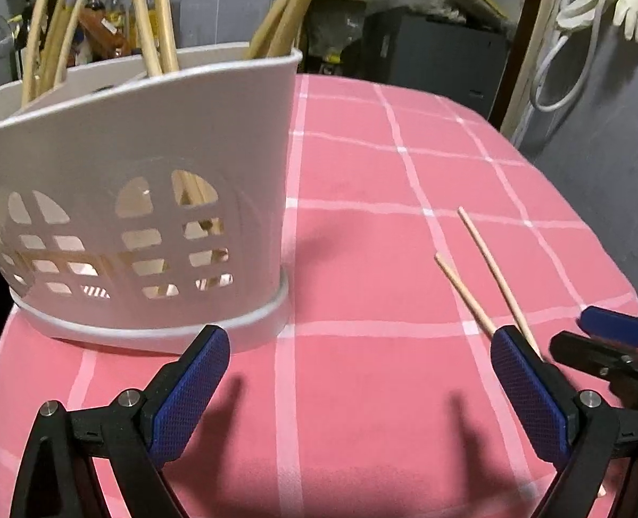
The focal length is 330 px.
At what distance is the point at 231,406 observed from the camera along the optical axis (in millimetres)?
132

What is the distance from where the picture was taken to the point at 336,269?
19.6 centimetres

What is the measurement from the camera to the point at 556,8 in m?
0.514

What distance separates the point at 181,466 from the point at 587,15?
1039mm

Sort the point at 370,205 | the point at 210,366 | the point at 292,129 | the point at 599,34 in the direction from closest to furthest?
the point at 210,366 < the point at 370,205 < the point at 292,129 < the point at 599,34

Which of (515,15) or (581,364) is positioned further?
(515,15)

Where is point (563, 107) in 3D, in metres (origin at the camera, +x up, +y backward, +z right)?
(0.456, -0.708, 0.733)

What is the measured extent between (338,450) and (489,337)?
0.107 m

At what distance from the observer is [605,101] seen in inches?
20.99

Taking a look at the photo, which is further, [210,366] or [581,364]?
[581,364]

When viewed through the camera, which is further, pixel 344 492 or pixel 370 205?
pixel 370 205

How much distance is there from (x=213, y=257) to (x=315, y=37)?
2017 millimetres

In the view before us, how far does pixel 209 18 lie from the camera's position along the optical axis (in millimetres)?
602

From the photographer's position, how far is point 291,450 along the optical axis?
121mm

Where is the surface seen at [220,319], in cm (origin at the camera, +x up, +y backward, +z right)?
(-2.7, -14.1, -4.5)

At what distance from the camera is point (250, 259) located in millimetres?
128

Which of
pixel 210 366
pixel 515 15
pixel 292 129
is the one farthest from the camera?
pixel 515 15

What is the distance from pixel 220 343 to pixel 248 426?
4.6cm

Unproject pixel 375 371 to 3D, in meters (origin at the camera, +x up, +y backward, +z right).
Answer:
(-0.055, -0.151, 0.027)

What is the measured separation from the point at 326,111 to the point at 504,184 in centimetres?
21.0

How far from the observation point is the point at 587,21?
43.0 cm

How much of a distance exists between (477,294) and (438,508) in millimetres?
132

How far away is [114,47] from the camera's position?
1.649 ft
